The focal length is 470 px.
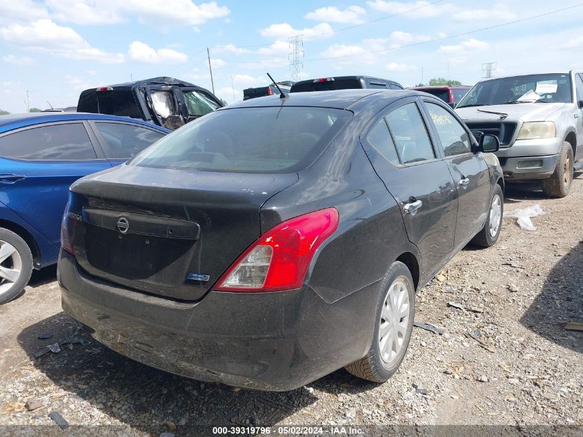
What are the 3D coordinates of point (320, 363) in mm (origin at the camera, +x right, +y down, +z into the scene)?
(133, 663, 2170)

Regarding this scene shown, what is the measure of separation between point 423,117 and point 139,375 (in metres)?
2.65

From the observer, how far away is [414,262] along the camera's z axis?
117 inches

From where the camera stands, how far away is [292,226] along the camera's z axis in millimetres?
2029

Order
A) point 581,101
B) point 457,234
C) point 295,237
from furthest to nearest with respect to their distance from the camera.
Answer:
point 581,101 → point 457,234 → point 295,237

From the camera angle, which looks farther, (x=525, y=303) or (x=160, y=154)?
(x=525, y=303)

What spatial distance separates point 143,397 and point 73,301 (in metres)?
0.65

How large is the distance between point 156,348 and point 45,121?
10.3 ft

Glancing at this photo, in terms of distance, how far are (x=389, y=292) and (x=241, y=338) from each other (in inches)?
38.7

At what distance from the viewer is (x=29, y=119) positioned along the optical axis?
430 centimetres

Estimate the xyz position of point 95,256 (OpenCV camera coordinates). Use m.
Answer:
(-1.00, 0.19, 2.43)

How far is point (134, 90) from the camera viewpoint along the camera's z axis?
8062mm

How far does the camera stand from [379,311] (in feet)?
8.14

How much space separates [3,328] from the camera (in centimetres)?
351

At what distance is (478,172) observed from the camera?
4227 millimetres

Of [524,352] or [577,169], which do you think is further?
[577,169]

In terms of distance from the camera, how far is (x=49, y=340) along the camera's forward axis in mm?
3283

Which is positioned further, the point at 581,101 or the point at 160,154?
the point at 581,101

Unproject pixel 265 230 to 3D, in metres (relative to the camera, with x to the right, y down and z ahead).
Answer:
(-0.11, 0.05, 2.01)

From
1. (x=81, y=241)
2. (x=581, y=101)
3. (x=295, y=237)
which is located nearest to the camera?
(x=295, y=237)

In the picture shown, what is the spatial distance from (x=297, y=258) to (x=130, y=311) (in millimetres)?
857

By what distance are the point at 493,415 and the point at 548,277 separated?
216cm

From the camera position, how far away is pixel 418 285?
3.09m
